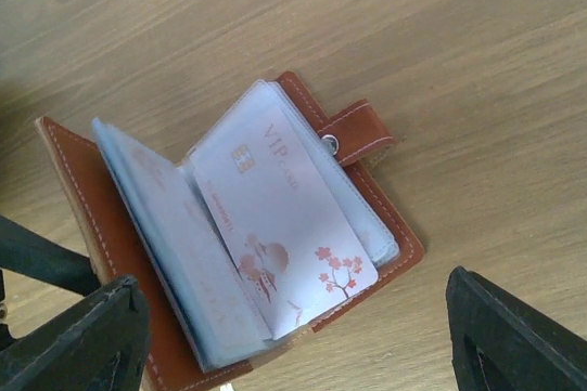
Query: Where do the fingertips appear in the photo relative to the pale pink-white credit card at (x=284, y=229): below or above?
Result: Below.
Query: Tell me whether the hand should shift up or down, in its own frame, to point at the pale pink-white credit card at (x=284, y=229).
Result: down
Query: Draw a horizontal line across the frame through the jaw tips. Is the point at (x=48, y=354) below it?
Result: Yes.
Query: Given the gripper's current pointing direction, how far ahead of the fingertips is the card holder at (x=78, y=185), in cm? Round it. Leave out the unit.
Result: 3
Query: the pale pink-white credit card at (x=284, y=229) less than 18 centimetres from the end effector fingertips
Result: Yes.
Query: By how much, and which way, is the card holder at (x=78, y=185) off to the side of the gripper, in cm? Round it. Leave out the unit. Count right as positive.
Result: -6
